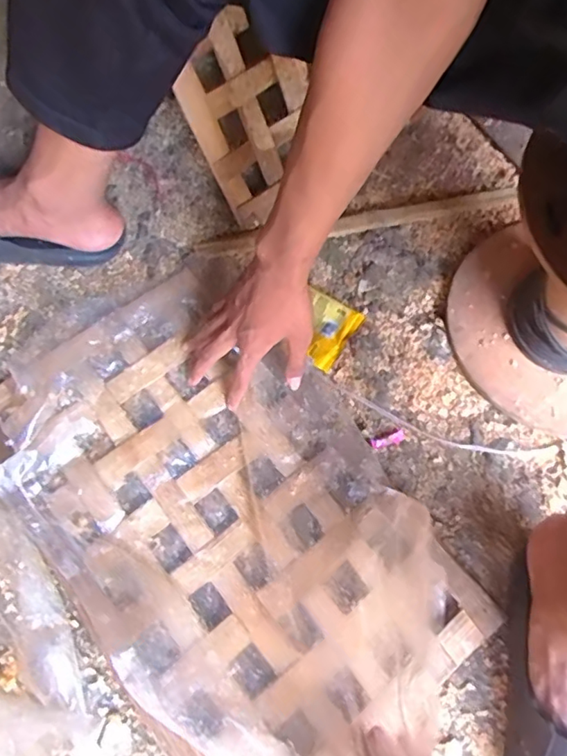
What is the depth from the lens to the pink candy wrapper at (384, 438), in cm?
62.4
